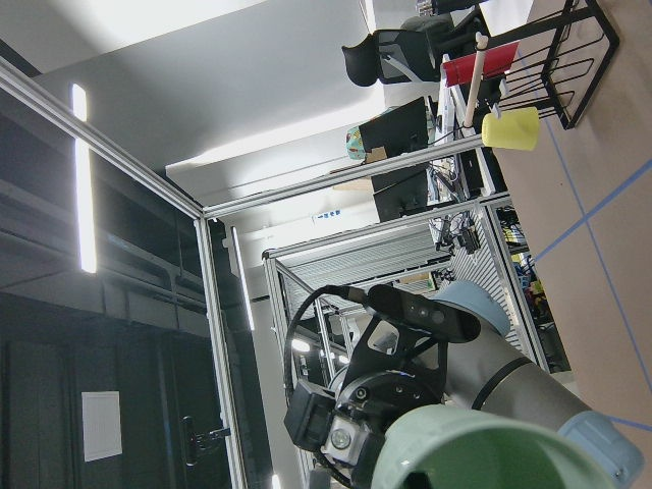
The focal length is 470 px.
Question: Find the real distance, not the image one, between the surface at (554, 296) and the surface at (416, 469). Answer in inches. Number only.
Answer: 44.4

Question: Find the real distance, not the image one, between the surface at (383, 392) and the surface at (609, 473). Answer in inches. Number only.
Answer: 6.9

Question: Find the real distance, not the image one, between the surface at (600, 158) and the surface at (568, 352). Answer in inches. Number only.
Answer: 24.1

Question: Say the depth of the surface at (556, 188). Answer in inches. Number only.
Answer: 39.6

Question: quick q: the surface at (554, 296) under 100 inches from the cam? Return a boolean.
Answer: True

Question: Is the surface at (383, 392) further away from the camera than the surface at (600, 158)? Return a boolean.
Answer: False

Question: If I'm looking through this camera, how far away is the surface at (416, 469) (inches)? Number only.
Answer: 8.4

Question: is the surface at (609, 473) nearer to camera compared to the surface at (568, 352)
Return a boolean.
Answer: True

